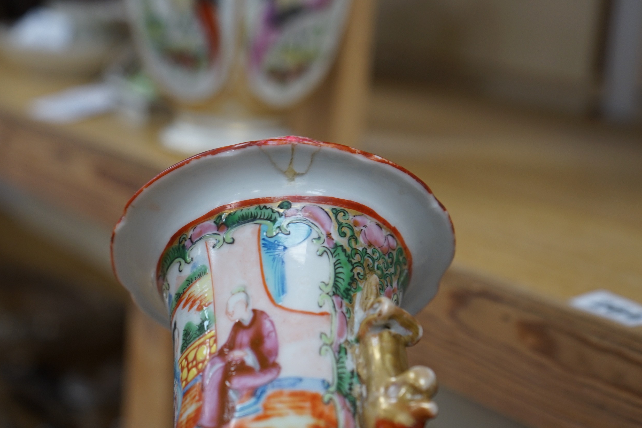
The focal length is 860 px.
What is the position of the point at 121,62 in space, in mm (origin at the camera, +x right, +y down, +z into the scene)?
(-224, -170, 956)

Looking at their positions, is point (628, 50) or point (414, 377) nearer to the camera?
point (414, 377)

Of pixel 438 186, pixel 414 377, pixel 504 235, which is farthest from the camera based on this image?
pixel 438 186

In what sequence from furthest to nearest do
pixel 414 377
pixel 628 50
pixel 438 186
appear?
pixel 628 50 → pixel 438 186 → pixel 414 377

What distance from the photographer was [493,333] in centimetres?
53

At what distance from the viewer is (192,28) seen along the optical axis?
2.26 feet

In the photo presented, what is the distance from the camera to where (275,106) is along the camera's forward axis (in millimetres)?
747

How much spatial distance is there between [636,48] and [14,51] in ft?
2.58

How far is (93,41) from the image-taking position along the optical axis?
3.53ft

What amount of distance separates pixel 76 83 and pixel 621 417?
0.79 meters

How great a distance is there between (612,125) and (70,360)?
0.84 m

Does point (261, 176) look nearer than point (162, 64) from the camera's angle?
Yes

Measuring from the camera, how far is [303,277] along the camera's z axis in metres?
0.33

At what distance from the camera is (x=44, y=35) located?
106 centimetres

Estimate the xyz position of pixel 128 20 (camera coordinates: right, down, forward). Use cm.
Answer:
(-25, -25, 111)

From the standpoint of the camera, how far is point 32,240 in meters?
1.69

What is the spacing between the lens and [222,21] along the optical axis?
26.8 inches

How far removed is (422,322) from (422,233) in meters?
0.21

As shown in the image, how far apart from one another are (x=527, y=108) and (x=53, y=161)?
25.0 inches

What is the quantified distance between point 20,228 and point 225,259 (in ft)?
4.96

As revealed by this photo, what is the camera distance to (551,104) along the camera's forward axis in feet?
3.90

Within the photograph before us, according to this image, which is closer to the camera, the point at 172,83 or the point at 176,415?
the point at 176,415

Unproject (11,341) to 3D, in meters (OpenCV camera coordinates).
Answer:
(-0.45, 0.19, 1.25)
